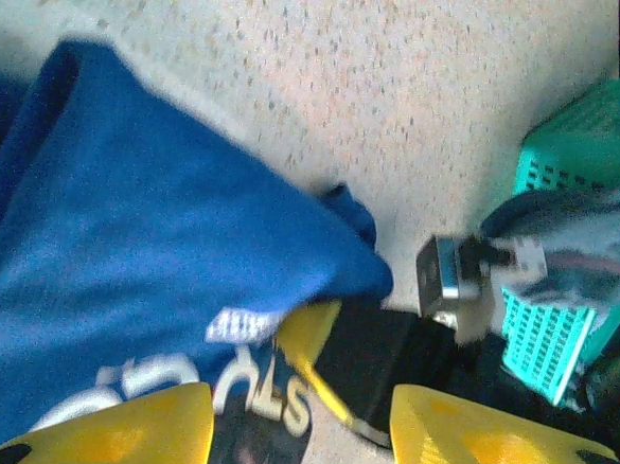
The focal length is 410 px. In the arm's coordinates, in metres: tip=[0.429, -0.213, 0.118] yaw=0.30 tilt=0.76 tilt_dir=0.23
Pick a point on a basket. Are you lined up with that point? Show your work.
Basket: at (584, 147)
Going straight down, the gripper lands at: (116, 243)
Gap right in the picture ≈ 0.343 m
Gap up in the picture ≈ -0.015 m, ignoring height (the point only appears above the landing spot because of the viewpoint)
Picture right, in the arm's axes = (cos(yaw), sin(yaw)) = (cos(0.30), sin(0.30)) = (0.955, 0.296)
Picture up, in the arm's axes = (-sin(yaw), cos(yaw)) = (-0.296, 0.955)
Move = gap right × picture right + gap up × picture up = 0.343 × (0.955, 0.296) + (-0.015) × (-0.296, 0.955) = (0.332, 0.087) m
Target = tip + move = (0.429, -0.213) + (0.332, 0.087) = (0.761, -0.126) m
Length of the move = √(0.332² + 0.087²) = 0.343 m
Lined up (within 0.02 m)? 0.343 ≥ 0.02, so no
